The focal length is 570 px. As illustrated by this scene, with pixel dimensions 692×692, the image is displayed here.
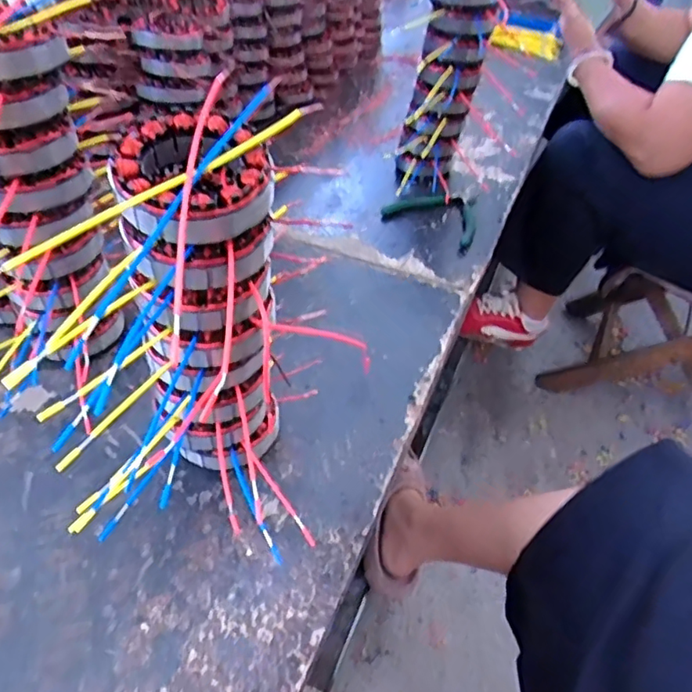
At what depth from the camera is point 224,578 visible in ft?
1.333

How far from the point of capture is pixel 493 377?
4.338 feet

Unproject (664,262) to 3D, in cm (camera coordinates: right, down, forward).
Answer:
(57.1, -14.9, 101.7)

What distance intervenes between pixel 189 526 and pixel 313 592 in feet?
0.355

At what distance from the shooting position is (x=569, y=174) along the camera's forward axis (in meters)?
0.954

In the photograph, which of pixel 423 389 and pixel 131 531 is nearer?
pixel 131 531

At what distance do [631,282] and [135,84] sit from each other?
2.833 ft

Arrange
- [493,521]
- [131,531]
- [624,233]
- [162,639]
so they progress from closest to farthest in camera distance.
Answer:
1. [162,639]
2. [131,531]
3. [493,521]
4. [624,233]

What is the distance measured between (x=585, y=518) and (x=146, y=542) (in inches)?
16.06

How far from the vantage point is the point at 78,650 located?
14.39 inches

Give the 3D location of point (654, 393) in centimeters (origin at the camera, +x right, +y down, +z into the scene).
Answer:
(67.7, 10.4, 124.5)

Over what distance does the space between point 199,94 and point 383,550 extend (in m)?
0.660

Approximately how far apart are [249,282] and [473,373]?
1020mm

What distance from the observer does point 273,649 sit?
0.373m

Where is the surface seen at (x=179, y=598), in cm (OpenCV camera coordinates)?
(-11.5, 17.5, 39.5)

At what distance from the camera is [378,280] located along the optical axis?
0.662m

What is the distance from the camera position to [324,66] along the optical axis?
1065mm

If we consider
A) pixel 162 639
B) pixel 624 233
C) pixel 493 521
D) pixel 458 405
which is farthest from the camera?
pixel 458 405

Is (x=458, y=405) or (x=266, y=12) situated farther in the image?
(x=458, y=405)

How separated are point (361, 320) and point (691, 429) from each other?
94.2 cm

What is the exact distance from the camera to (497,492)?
3.613 ft

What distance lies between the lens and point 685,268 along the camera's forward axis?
1012 mm

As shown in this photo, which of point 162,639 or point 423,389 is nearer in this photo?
point 162,639
